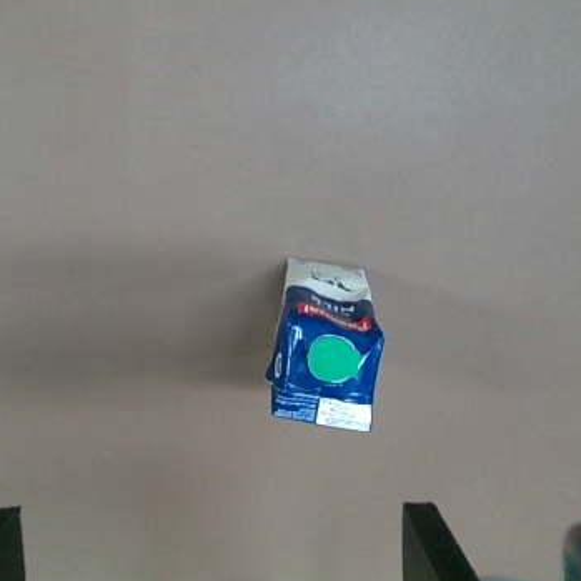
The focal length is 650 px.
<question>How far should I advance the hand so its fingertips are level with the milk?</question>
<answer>around 0.272m</answer>
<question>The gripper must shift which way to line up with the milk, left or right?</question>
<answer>right</answer>
